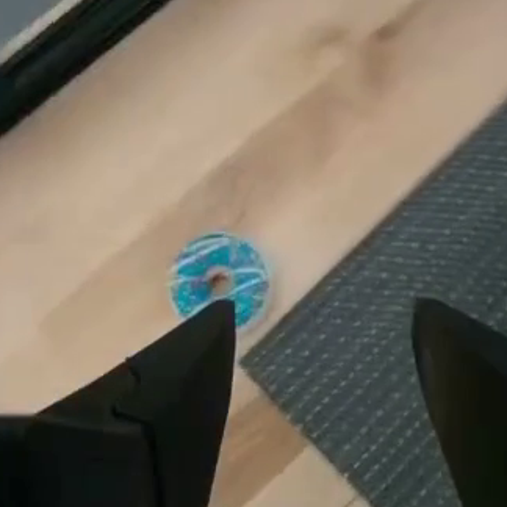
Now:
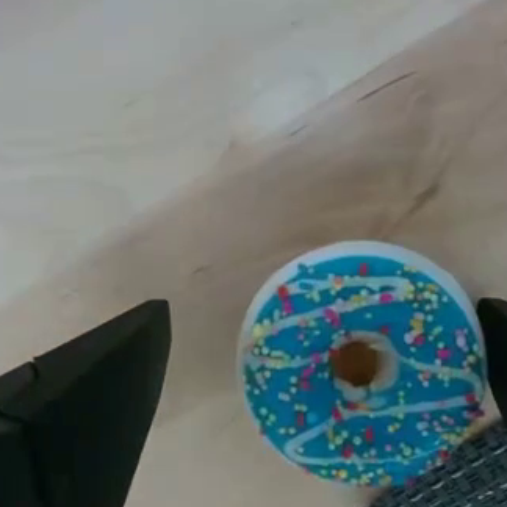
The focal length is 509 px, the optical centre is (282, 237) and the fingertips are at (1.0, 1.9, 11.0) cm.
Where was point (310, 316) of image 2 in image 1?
[193, 259]
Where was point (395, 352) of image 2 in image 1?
[231, 271]
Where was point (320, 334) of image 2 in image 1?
[198, 265]
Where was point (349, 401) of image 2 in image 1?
[216, 294]
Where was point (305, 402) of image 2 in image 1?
[195, 295]
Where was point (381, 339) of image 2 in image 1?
[223, 264]
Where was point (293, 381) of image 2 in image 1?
[188, 286]
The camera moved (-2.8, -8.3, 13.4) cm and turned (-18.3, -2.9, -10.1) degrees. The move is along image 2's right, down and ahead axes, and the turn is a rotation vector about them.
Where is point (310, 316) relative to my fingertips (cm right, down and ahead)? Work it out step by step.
Match in image 1: (193, 259)
Lens distortion: small
Corrected for the turn = (193, 259) rotated by (18.3, 2.9, 10.1) degrees = (228, 79)
Parallax in y = 79 - 316 = -237 px
Pixels from centre = 79 - 237 = -158 px
Depth = (focal length · move down - pixels from centre · move ahead) / parallax = (509 · (-8.3) - (-158) · 13.4) / (-237) = (-4224.7 - (-2117.2)) / (-237) = -2107.5 / (-237) = 8.9 cm
Right of the camera = (x - centre x) · depth / focal length = (310 - 282) · 8.9 / 509 = 0.5 cm
Down from the camera = (y - centre y) · depth / focal length = (316 - 237) · 8.9 / 509 = 1.4 cm
Offset = (right, down, depth) - fingertips = (0.5, 1.4, 8.9) - (1.0, 1.9, 11.0) = (-0.5, -0.5, -2.1) cm
Is that point where the fingertips would close? maybe
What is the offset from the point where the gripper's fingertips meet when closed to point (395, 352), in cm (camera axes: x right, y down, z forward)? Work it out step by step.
Match in image 1: (231, 271)
Lens distortion: small
Corrected for the turn = (231, 271) rotated by (18.3, 2.9, 10.1) degrees = (265, 99)
Parallax in y = 99 - 352 = -253 px
Pixels from centre = 99 - 237 = -138 px
Depth = (focal length · move down - pixels from centre · move ahead) / parallax = (509 · (-8.3) - (-138) · 13.4) / (-253) = (-4224.7 - (-1849.2)) / (-253) = -2375.5 / (-253) = 9.4 cm
Right of the camera = (x - centre x) · depth / focal length = (395 - 282) · 9.4 / 509 = 2.1 cm
Down from the camera = (y - centre y) · depth / focal length = (352 - 237) · 9.4 / 509 = 2.1 cm
Offset = (right, down, depth) - fingertips = (2.1, 2.1, 9.4) - (1.0, 1.9, 11.0) = (1.1, 0.2, -1.6) cm
Is that point where the fingertips would close? yes
